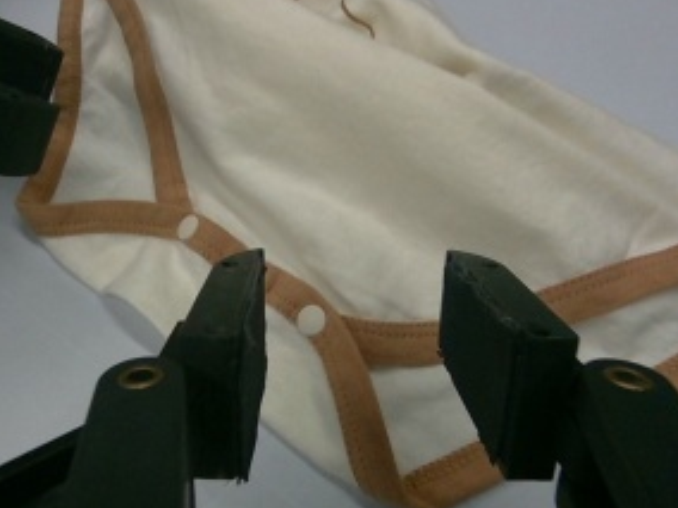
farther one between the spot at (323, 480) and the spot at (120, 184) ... the spot at (120, 184)
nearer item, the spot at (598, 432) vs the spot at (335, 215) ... the spot at (598, 432)
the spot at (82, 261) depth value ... 0.175 metres
